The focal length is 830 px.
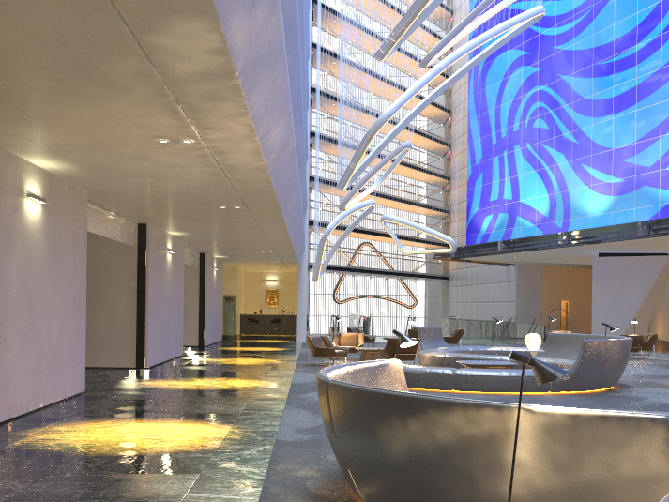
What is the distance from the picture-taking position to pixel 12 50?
6.45 metres

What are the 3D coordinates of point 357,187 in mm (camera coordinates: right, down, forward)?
(962, -2607, 34450)

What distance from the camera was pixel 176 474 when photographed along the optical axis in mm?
7350

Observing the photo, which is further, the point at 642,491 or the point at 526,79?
the point at 526,79

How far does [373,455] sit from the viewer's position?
17.9 feet

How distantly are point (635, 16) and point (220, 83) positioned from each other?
1181 inches

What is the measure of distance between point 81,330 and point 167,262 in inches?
329

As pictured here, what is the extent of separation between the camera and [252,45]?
713 cm

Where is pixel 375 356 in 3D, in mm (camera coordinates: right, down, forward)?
(1110, 2828, 22246)

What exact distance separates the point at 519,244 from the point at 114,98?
31633 mm

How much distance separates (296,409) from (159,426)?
8.06 ft

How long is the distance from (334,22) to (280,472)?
48226 mm

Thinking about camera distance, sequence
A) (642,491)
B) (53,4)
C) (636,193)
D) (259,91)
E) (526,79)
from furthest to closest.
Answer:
(526,79)
(636,193)
(259,91)
(53,4)
(642,491)

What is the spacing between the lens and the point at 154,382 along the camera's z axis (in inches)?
635

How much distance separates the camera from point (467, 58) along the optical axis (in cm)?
6164

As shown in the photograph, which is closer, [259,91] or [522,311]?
[259,91]

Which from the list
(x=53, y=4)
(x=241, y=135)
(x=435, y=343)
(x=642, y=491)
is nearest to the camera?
(x=642, y=491)

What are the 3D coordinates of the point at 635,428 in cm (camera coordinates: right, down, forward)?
(156, 92, 426)

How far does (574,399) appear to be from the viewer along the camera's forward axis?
14.1 metres

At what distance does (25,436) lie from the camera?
930 centimetres

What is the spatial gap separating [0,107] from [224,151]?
295 centimetres

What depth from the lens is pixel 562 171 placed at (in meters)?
37.5

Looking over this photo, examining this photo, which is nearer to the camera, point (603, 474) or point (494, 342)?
point (603, 474)
